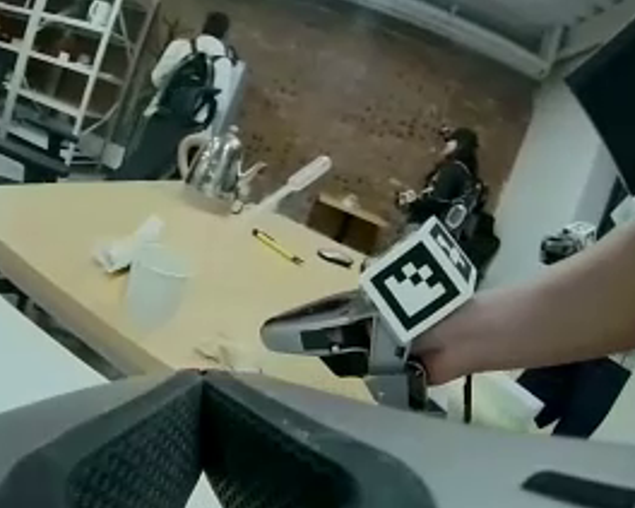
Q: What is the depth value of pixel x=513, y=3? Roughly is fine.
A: 2.8 m
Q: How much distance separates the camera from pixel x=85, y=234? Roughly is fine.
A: 0.5 m
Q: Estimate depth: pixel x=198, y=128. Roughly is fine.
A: 1.1 m
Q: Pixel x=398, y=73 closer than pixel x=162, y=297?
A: No
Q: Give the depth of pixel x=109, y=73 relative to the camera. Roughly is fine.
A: 2.9 m
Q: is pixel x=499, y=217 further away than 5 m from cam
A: No
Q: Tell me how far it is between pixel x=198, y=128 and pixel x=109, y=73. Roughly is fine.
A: 2.8 m
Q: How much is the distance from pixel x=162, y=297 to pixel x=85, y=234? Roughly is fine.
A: 0.2 m
